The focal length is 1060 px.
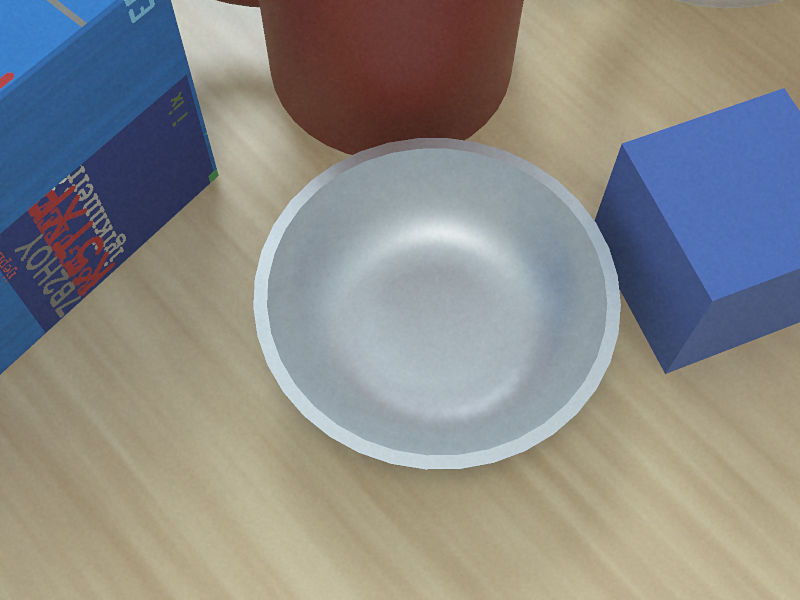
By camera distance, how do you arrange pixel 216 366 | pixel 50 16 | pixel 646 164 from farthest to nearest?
pixel 216 366
pixel 646 164
pixel 50 16

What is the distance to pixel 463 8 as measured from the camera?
0.757 feet

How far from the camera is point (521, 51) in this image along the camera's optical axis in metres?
0.29

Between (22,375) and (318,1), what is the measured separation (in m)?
0.11

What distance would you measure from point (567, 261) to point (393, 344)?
4.6 centimetres

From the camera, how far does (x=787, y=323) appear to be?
25.6cm

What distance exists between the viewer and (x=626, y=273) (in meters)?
0.26

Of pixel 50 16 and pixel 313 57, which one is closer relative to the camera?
pixel 50 16

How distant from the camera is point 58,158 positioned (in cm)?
21.7

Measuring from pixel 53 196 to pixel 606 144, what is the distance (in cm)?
14.1

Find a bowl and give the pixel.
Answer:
(437, 303)

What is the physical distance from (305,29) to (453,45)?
3.4 centimetres

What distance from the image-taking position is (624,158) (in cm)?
23.4

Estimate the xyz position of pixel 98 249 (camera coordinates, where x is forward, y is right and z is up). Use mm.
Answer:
(251, -71, 12)

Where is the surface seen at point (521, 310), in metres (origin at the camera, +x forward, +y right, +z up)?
(0.255, 0.029, -0.003)

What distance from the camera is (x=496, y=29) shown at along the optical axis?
0.25m

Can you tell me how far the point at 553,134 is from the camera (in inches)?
11.11

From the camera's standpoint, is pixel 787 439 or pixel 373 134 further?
pixel 373 134
